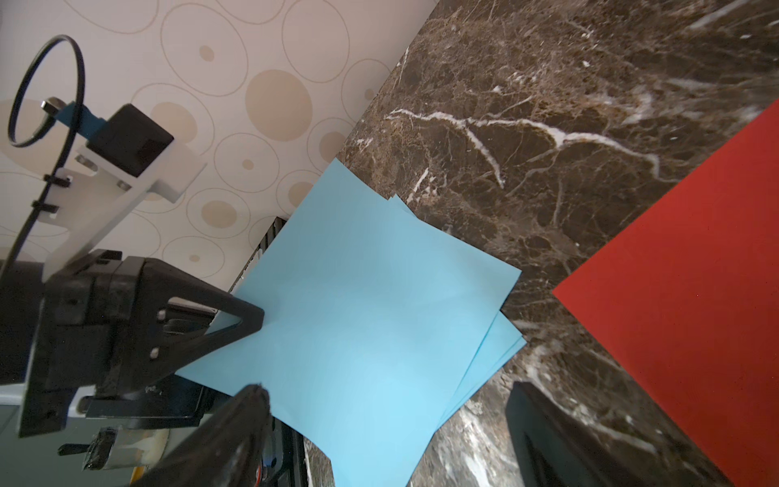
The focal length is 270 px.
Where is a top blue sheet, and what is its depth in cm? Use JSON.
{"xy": [379, 298], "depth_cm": 23.7}
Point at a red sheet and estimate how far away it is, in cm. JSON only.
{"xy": [674, 295], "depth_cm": 12.4}
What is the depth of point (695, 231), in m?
0.127
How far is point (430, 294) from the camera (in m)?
0.218
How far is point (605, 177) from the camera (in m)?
0.162
